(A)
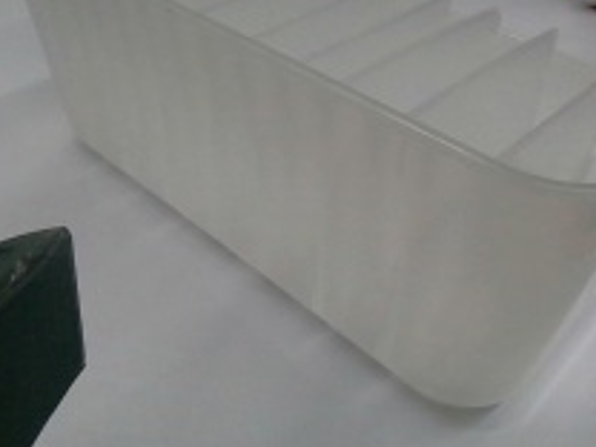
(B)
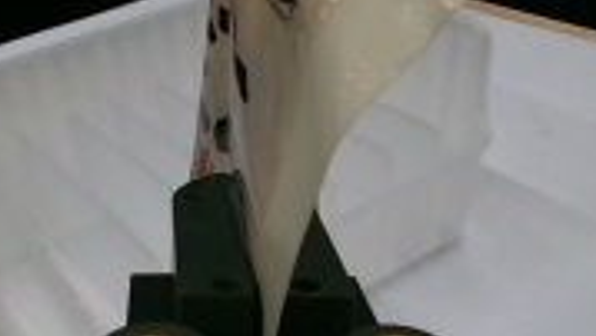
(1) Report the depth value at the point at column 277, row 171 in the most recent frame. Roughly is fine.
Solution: 3 inches
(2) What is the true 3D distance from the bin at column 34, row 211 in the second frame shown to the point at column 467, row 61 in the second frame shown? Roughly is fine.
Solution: 8 inches
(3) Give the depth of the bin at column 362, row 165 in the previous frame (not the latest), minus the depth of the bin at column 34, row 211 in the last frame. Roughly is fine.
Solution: -6 inches
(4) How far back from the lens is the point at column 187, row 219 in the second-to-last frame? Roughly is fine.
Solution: 10 inches
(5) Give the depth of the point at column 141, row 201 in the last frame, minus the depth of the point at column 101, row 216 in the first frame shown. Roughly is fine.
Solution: 3 inches
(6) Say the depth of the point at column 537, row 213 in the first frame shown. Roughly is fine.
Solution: 5 inches
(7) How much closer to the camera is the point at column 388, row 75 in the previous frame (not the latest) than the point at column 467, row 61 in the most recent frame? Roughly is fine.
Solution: 3 inches
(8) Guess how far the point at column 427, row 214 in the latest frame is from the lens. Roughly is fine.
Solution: 12 inches
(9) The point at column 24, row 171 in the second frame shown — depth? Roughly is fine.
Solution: 12 inches
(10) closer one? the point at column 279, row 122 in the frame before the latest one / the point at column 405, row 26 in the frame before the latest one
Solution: the point at column 279, row 122 in the frame before the latest one
